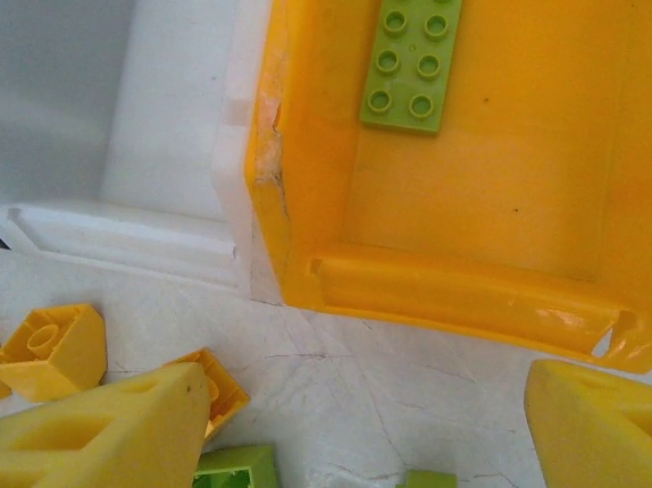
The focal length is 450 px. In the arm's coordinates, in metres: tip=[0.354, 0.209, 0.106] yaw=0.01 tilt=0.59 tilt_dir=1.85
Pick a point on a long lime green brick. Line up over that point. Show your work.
Long lime green brick: pixel (404, 91)
Going straight down, the gripper lands at: (404, 327)
Gap right in the image: about 0.004 m
Gap up in the image: about 0.092 m
Image right, in the arm's axes = (cos(yaw), sin(yaw)) = (cos(0.01), sin(0.01)) = (1.000, 0.010)
Image up, in the arm's axes = (-sin(yaw), cos(yaw)) = (-0.010, 1.000)
Move = gap right * image right + gap up * image up = 0.004 * (1.000, 0.010) + 0.092 * (-0.010, 1.000) = (0.003, 0.092) m
New position = tip + move = (0.354, 0.209) + (0.003, 0.092) = (0.357, 0.301) m
Length of the move = sqrt(0.003^2 + 0.092^2) = 0.092 m
Already lined up (within 0.02 m)? 0.092 >= 0.02, so no
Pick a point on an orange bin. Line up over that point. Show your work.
Orange bin: pixel (553, 226)
Going straight down, the gripper lands at: (404, 327)
Gap right in the image: about 0.058 m
Gap up in the image: about 0.039 m
Image right, in the arm's axes = (cos(yaw), sin(yaw)) = (cos(0.01), sin(0.01)) = (1.000, 0.010)
Image up, in the arm's axes = (-sin(yaw), cos(yaw)) = (-0.010, 1.000)
Move = gap right * image right + gap up * image up = 0.058 * (1.000, 0.010) + 0.039 * (-0.010, 1.000) = (0.058, 0.040) m
New position = tip + move = (0.354, 0.209) + (0.058, 0.040) = (0.412, 0.249) m
Length of the move = sqrt(0.058^2 + 0.040^2) = 0.070 m
Already lined up (within 0.02 m)? 0.070 >= 0.02, so no
